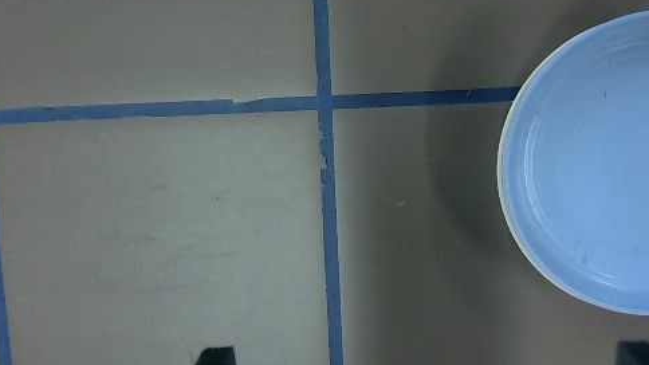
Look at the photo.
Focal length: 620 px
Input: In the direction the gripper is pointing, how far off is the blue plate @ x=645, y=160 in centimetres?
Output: roughly 28.0 cm
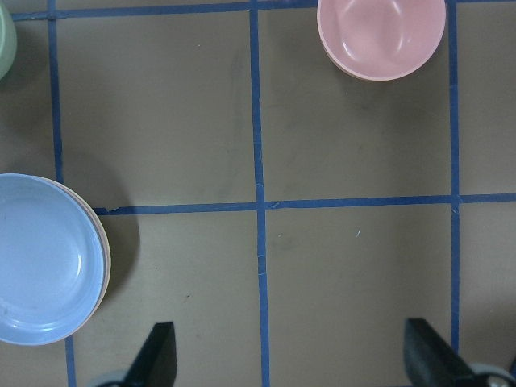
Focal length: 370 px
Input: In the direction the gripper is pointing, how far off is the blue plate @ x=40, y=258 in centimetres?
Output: roughly 29.5 cm
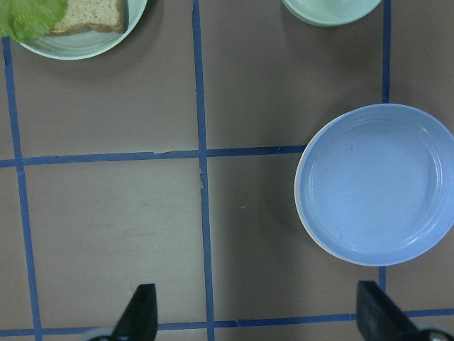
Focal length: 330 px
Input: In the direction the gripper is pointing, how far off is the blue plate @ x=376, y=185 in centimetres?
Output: roughly 27.8 cm
